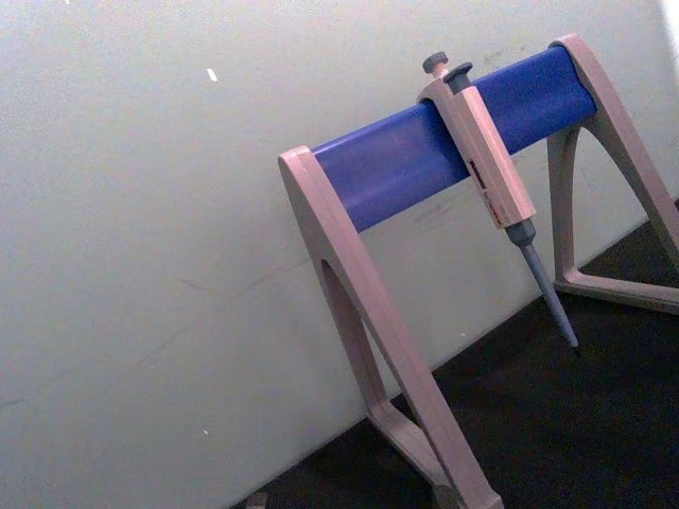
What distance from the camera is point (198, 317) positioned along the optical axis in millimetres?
374

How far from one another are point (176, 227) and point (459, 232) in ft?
0.916

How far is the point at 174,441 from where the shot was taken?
38.5 cm

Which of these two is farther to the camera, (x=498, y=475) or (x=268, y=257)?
(x=268, y=257)

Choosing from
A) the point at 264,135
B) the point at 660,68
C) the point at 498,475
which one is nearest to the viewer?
the point at 498,475

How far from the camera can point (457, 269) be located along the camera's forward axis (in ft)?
1.466

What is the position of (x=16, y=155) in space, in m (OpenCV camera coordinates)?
(-0.258, -0.074, 0.329)

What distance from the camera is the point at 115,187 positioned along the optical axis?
0.347 metres

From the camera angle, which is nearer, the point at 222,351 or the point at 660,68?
the point at 222,351

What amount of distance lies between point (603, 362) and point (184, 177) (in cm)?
37.1

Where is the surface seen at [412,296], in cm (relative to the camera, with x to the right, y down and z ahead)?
(7.3, 5.0, 43.4)

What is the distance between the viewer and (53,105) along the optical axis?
333mm

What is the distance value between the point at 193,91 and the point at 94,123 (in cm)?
8.4

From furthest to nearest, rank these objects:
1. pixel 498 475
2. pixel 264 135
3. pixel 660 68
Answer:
1. pixel 660 68
2. pixel 264 135
3. pixel 498 475

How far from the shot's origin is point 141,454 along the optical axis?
0.377 m

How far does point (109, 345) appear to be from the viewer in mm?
354

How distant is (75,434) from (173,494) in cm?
10.7

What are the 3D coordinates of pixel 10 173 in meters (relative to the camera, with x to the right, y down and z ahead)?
(-0.263, -0.059, 0.328)

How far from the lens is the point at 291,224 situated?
1.299 ft

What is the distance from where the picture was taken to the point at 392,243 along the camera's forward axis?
16.47 inches

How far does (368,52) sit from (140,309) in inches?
12.38

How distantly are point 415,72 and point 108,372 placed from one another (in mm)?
398

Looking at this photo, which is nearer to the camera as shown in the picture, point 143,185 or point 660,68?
point 143,185
